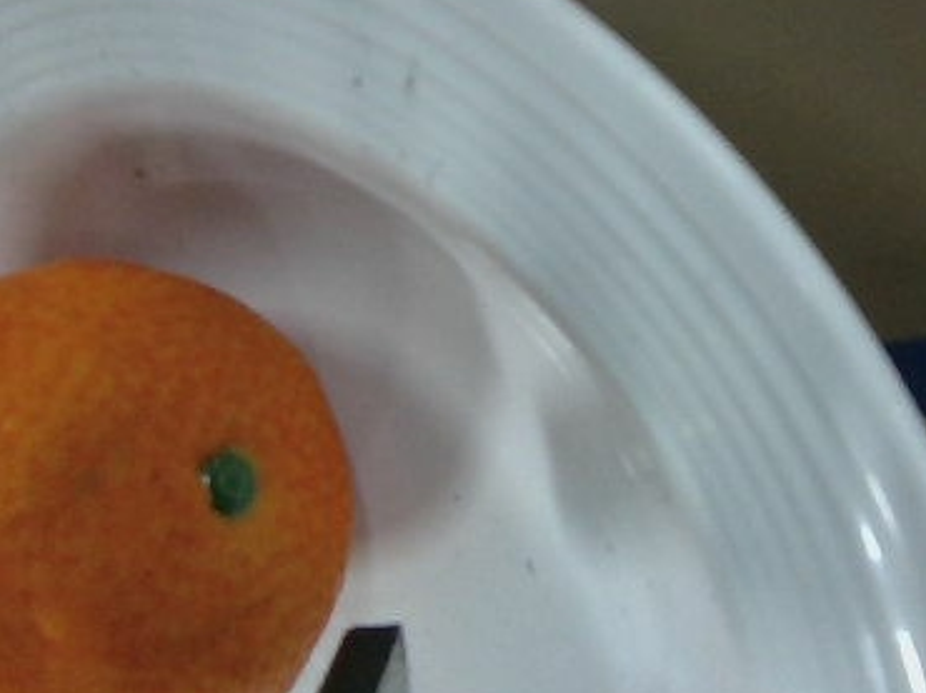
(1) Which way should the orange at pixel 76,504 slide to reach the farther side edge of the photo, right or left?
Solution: right
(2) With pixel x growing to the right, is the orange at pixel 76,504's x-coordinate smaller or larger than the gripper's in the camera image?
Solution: smaller
